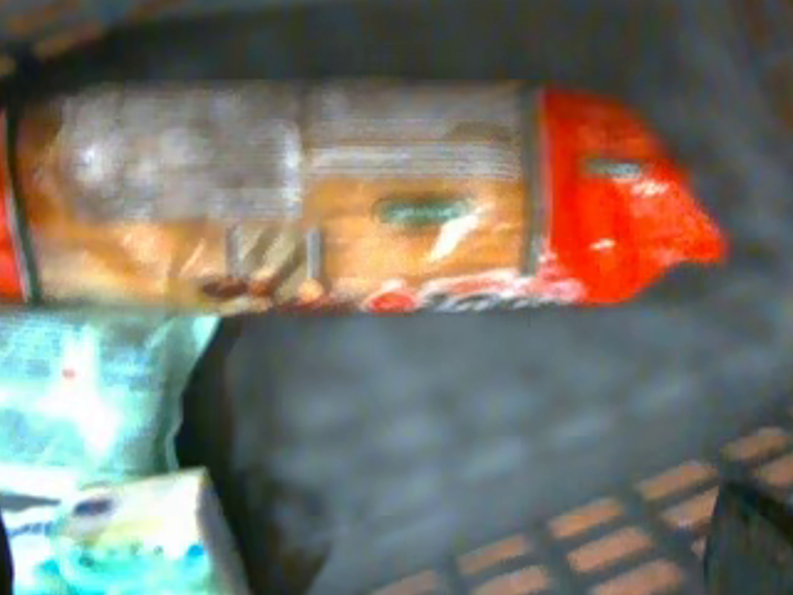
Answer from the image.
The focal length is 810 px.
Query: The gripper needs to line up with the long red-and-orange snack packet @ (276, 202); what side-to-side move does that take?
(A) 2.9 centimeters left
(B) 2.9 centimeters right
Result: A
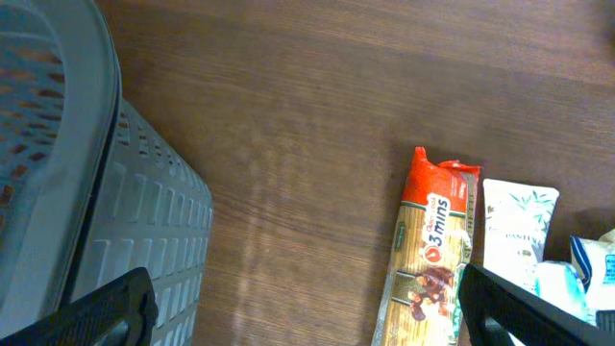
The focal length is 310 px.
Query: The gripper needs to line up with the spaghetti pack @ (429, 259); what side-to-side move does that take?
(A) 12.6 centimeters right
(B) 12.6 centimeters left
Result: A
